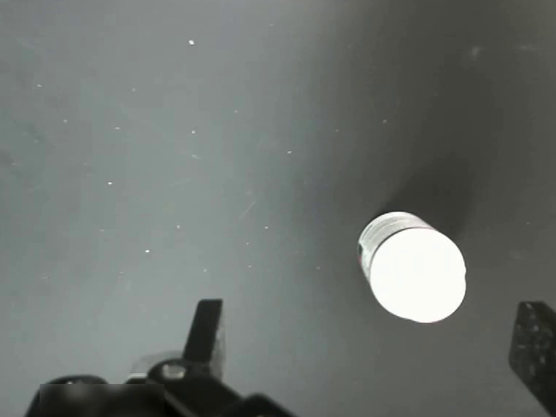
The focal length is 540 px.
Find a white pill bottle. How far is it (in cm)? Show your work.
Location: (414, 271)
Endpoints: (383, 308), (436, 230)
Size in pixels = sqrt((436 - 383)^2 + (308 - 230)^2) = 94 px
True size: about 5.6 cm
Distance from the camera = focal length * true size / size in pixels = 540 * 5.6 / 94 = 32.2 cm
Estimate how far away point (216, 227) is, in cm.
39.7
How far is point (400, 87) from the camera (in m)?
0.371
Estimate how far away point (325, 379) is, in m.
0.427
